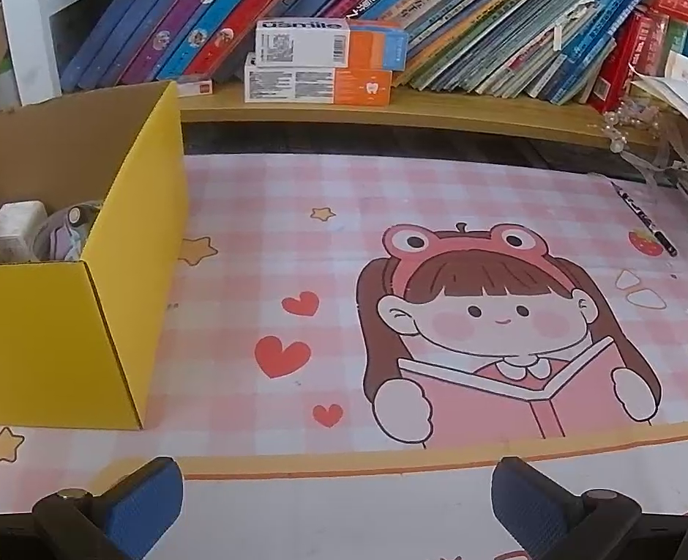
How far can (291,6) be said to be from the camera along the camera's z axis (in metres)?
0.517

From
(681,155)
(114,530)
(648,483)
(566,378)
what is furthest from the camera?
(681,155)

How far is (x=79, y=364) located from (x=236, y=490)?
0.100m

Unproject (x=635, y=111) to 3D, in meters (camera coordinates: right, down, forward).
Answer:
(0.354, -0.213, 0.578)

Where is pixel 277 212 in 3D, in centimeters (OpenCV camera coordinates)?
(-5.5, -5.6, 44.7)

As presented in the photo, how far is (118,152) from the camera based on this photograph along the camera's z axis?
389 millimetres

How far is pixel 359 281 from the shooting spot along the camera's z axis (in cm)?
38.6

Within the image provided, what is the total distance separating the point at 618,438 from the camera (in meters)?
0.294

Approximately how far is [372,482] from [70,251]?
24.4 centimetres

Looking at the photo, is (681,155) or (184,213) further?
(681,155)

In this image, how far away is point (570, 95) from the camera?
0.597 metres

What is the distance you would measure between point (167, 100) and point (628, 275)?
1.270ft

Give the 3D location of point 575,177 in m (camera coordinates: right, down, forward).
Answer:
(0.249, -0.115, 0.547)

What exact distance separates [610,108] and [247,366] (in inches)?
21.59

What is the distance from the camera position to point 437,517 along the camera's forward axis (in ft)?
0.827

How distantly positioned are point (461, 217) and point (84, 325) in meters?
0.329

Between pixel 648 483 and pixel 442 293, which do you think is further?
pixel 442 293

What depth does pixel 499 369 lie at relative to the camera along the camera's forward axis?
0.332 metres

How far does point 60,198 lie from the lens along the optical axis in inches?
16.01

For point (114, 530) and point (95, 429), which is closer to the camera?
point (114, 530)

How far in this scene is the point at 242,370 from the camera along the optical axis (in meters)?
0.317

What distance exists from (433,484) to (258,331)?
0.147 m

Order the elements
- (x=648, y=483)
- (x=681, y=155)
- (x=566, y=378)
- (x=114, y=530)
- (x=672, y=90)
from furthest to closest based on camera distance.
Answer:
(x=681, y=155)
(x=672, y=90)
(x=566, y=378)
(x=648, y=483)
(x=114, y=530)
